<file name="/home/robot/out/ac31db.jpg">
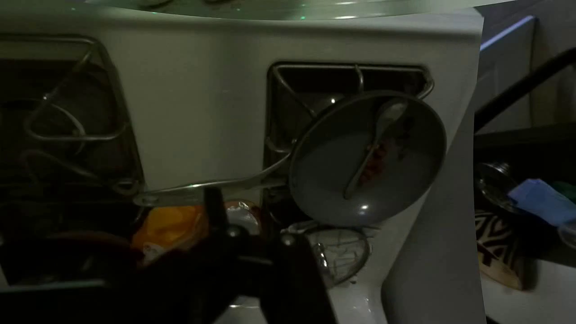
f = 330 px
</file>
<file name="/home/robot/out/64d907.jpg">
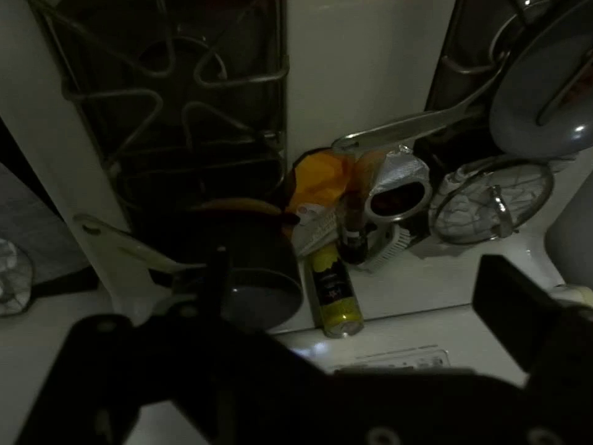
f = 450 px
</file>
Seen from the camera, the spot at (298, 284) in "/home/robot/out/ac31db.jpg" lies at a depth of eight centimetres.
